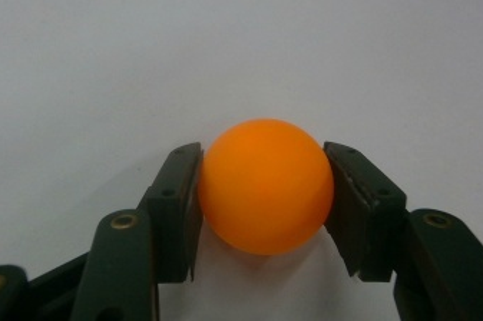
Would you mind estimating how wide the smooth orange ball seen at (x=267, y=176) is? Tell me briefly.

About 1.3 inches.

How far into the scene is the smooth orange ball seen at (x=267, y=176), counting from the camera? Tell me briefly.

That's 2.6 inches.

